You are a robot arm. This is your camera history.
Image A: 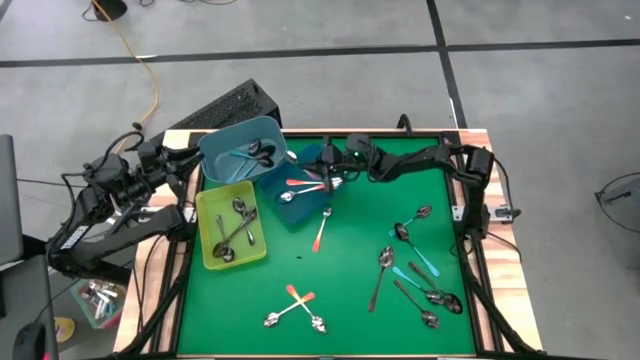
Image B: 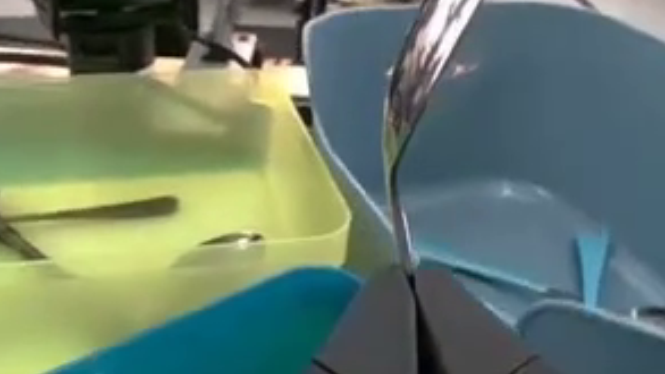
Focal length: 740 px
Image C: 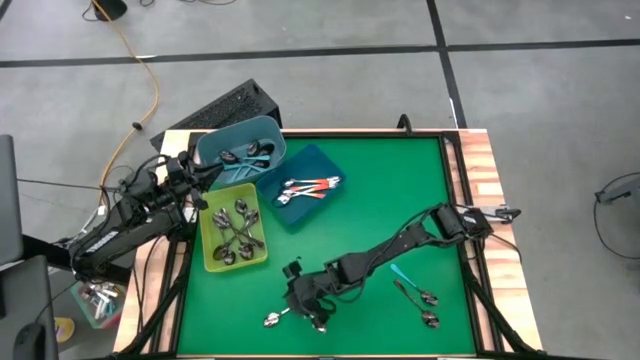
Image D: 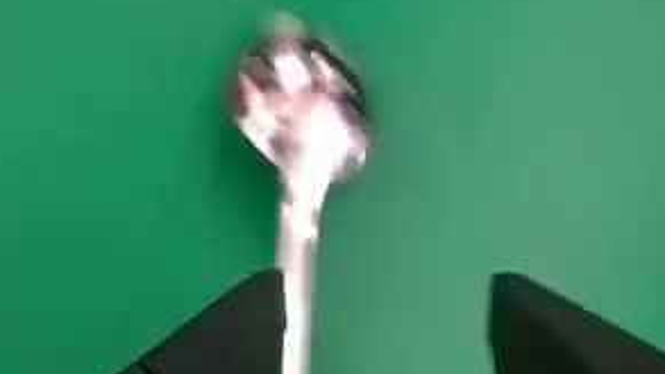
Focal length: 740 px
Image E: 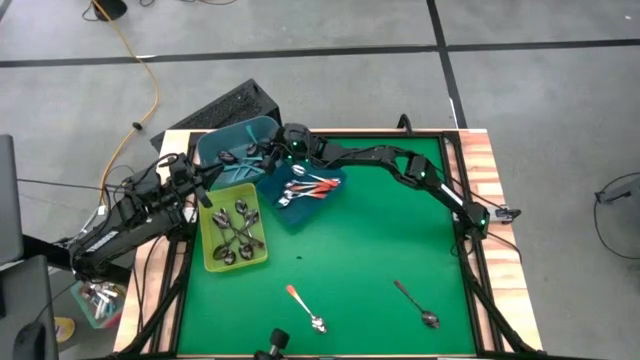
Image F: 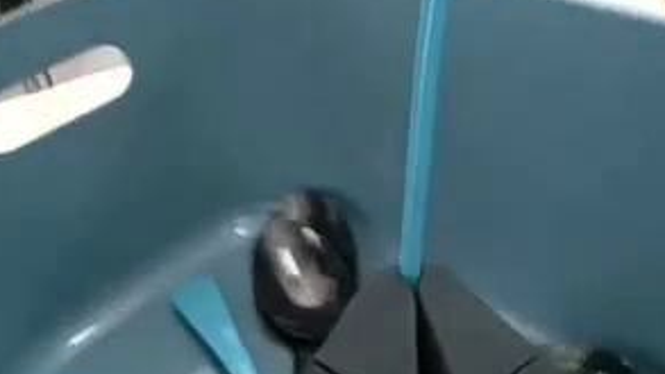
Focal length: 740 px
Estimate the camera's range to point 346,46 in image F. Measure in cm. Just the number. 26.0
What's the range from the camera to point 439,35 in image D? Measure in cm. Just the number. 20.2
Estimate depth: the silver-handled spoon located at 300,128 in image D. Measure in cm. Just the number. 16.4
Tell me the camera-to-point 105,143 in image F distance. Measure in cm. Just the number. 28.0
